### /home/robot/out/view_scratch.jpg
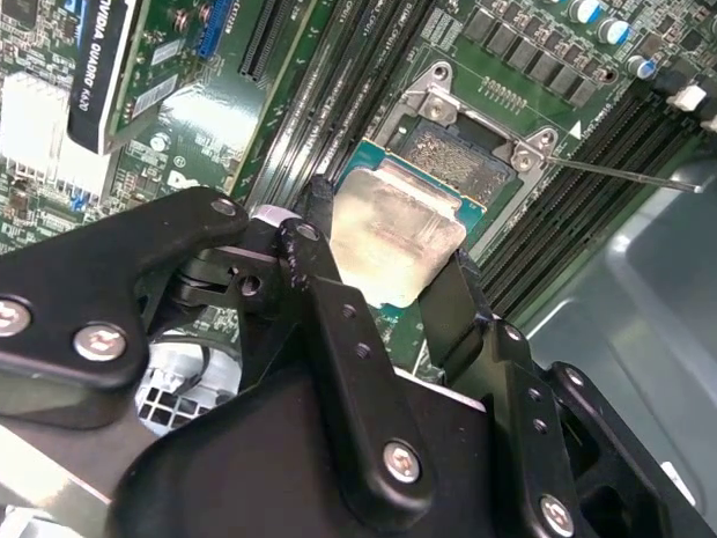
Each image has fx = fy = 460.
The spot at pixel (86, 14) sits 0.112 meters from the camera.
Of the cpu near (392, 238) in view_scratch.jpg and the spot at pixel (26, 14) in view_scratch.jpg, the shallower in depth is the cpu near (392, 238) in view_scratch.jpg.
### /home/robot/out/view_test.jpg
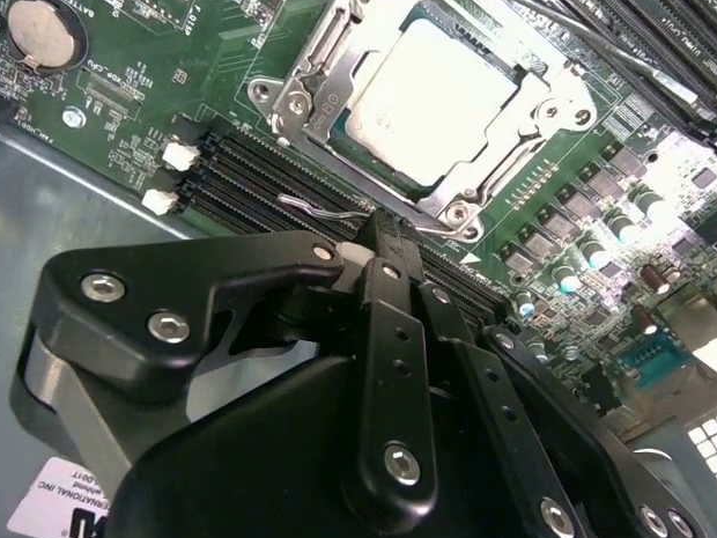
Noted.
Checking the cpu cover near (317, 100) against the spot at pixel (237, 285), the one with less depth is the spot at pixel (237, 285).
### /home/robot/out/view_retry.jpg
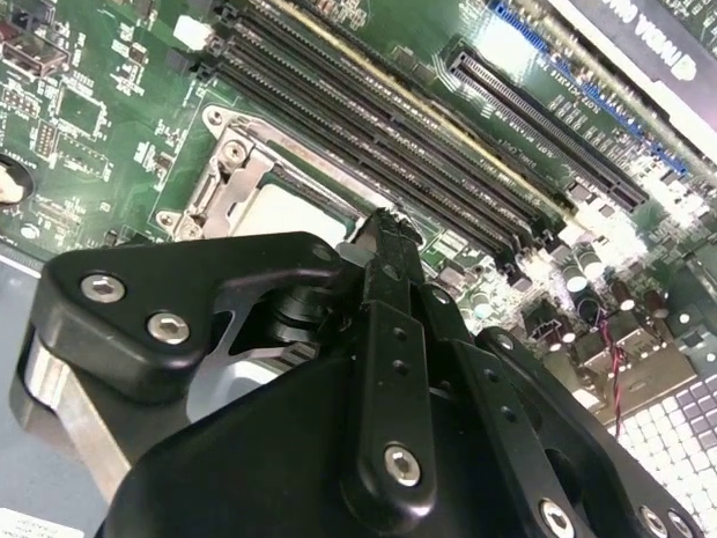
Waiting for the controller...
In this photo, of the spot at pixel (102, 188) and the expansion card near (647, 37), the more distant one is the spot at pixel (102, 188).
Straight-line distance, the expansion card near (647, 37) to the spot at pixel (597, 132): 0.086 meters.
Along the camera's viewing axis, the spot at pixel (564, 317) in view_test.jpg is 0.205 meters out.
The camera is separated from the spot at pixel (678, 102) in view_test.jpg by 0.146 meters.
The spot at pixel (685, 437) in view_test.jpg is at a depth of 0.188 meters.
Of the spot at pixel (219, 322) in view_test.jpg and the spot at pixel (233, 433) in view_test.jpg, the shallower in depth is the spot at pixel (233, 433) in view_test.jpg.
